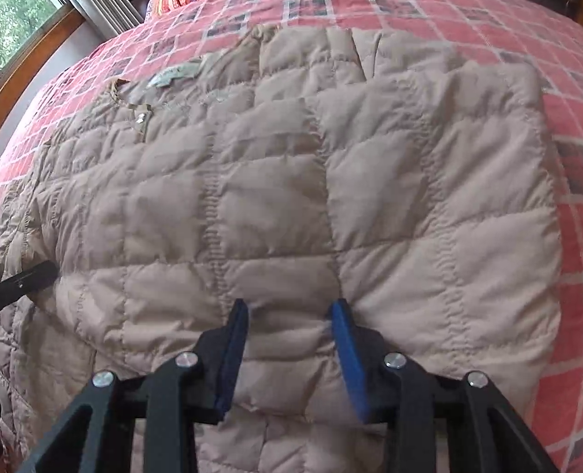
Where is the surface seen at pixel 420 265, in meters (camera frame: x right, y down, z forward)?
(0.057, 0.013, 0.115)

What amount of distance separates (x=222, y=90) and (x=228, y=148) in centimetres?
7.4

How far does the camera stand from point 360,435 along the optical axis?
0.101 m

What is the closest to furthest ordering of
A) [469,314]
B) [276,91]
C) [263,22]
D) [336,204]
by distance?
1. [469,314]
2. [336,204]
3. [276,91]
4. [263,22]

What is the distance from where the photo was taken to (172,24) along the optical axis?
1.031 feet

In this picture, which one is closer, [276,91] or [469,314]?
[469,314]

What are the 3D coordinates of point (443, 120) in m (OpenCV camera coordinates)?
(0.083, -0.064, 0.129)

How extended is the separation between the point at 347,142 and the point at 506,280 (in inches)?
4.12

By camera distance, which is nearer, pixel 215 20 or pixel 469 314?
pixel 469 314

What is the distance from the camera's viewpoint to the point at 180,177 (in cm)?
15.6

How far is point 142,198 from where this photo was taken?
0.511ft

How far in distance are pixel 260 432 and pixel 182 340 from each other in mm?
60

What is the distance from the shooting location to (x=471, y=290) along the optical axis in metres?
0.103

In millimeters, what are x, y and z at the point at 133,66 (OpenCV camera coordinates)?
(-215, -233, 289)

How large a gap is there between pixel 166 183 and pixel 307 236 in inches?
3.60

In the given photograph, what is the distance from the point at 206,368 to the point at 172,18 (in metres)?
0.502

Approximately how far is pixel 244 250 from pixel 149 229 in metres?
0.063

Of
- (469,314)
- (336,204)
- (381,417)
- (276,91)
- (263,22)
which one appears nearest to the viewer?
(381,417)

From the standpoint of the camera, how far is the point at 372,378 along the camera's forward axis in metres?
0.067

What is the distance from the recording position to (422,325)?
0.346 feet

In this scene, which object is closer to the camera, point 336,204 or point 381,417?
point 381,417

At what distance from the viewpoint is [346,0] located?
8.79 inches

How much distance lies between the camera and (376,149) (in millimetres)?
134
